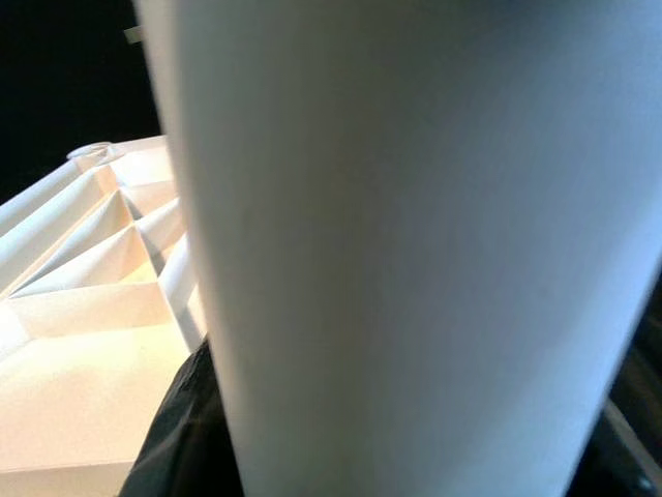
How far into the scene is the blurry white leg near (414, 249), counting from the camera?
4.9 cm
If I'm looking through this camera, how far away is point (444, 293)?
5.1 cm
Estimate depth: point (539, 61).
4.4 cm
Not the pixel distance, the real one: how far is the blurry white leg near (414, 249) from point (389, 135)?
1.3 cm
